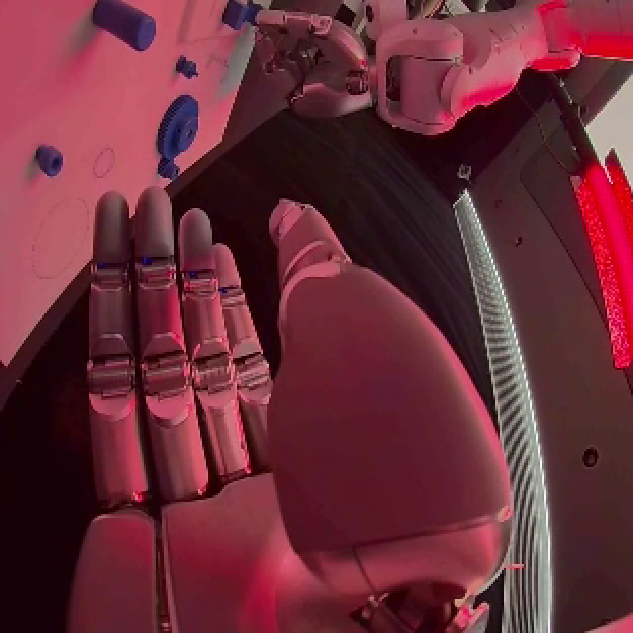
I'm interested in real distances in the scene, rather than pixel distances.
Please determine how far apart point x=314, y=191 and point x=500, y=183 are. That's roughly 202.0 centimetres.
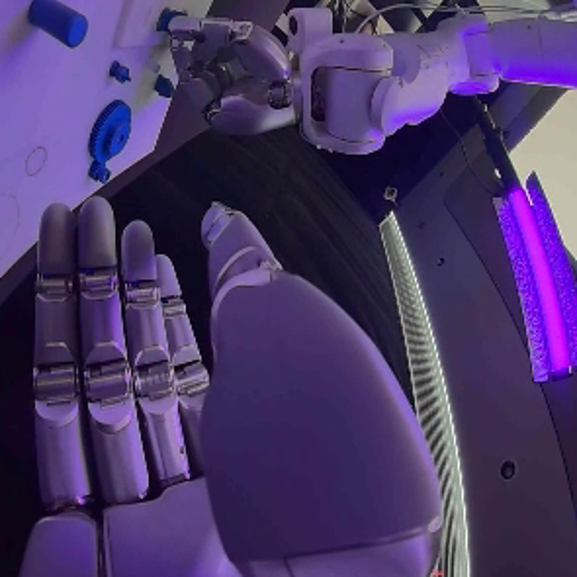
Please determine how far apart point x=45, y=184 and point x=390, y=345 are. That's roughly 179.9 centimetres.
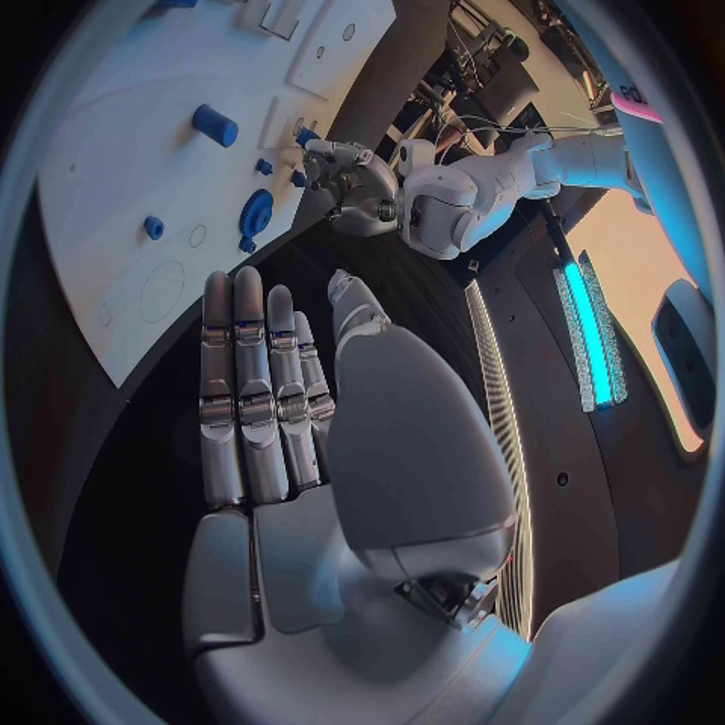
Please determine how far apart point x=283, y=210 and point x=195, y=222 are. That's roughly 20.1 centimetres.
